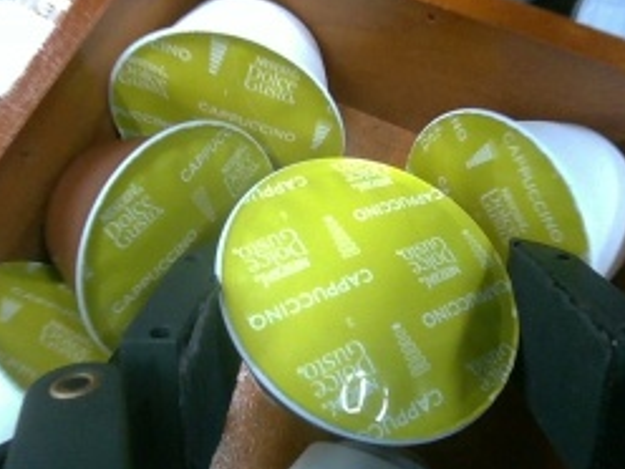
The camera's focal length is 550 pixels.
green-lidded coffee capsule (x, y): (369, 298)
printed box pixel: No printed box in view.
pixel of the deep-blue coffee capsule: Not found.
